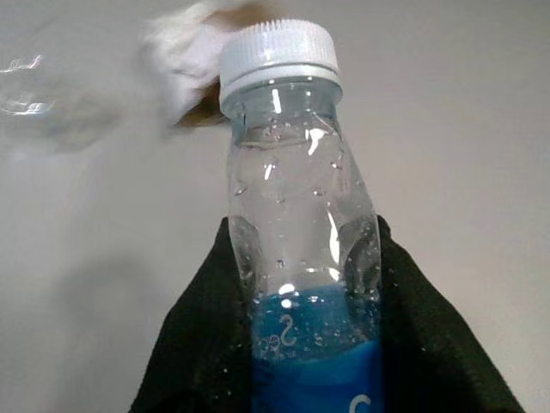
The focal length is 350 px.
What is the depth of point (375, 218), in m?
0.083
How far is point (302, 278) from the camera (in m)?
0.072
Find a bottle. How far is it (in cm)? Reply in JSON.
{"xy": [312, 361], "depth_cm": 6.3}
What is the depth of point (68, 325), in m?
0.129
